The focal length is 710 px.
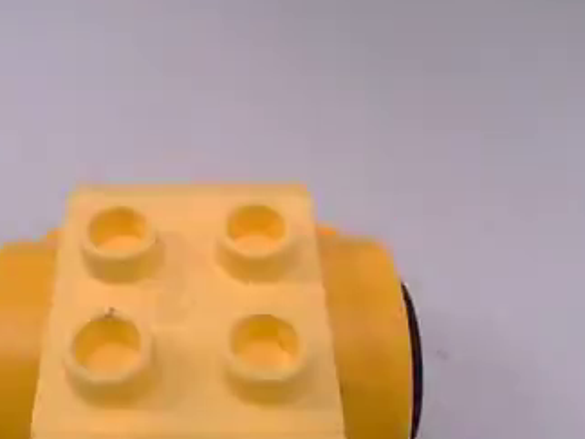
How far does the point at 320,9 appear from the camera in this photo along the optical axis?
20.0 cm

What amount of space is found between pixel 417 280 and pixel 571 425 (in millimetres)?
35

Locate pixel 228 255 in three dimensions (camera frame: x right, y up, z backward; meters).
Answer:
(-0.008, -0.004, -0.082)

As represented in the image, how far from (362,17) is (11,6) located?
0.096 m

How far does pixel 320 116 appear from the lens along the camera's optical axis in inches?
6.64

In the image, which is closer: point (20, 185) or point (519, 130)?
point (20, 185)

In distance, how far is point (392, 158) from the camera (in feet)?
0.529

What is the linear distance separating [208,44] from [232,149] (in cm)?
4.1

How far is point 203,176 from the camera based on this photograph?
0.151m

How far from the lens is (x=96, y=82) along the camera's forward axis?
16.9cm

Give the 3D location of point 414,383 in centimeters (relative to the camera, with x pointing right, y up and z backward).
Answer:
(1.5, -2.1, -9.3)

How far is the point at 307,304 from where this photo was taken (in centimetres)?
8.1

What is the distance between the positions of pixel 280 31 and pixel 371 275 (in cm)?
11.2

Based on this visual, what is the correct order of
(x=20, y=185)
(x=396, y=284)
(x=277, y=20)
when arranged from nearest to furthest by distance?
1. (x=396, y=284)
2. (x=20, y=185)
3. (x=277, y=20)

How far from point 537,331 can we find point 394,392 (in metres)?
0.054

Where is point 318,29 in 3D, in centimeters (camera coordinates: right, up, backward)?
(0.6, 5.0, -19.4)

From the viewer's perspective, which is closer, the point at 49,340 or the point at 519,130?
the point at 49,340

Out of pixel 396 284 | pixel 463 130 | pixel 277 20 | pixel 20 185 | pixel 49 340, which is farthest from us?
pixel 277 20

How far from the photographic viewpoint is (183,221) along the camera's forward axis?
0.087 metres

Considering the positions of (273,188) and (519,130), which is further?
(519,130)

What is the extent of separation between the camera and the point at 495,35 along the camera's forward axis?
0.200 meters

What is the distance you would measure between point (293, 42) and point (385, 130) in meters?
0.040

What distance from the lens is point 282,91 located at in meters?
0.174
